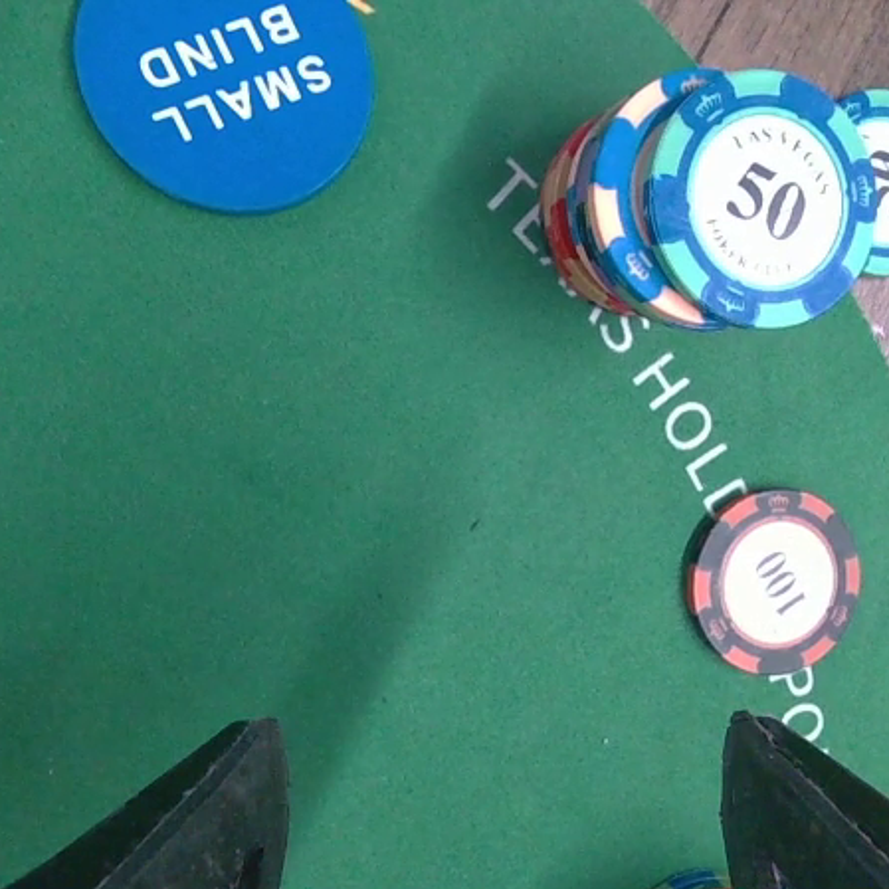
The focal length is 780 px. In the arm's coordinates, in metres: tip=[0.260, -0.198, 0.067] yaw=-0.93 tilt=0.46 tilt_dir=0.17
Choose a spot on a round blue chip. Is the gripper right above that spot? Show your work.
Round blue chip: at (236, 103)
Spot straight below the gripper: (442, 652)
Gap right in the picture: about -0.036 m
Gap up in the picture: about 0.101 m
Picture right, in the arm's axes = (cos(yaw), sin(yaw)) = (cos(-0.93), sin(-0.93)) = (0.598, -0.802)
Picture up, in the arm's axes = (-sin(yaw), cos(yaw)) = (0.802, 0.598)
Move = gap right * picture right + gap up * picture up = -0.036 * (0.598, -0.802) + 0.101 * (0.802, 0.598) = (0.059, 0.089) m
New position = tip + move = (0.260, -0.198) + (0.059, 0.089) = (0.319, -0.109) m
Distance to move = sqrt(0.059^2 + 0.089^2) = 0.107 m
Lined up (within 0.02 m)? 0.107 >= 0.02, so no
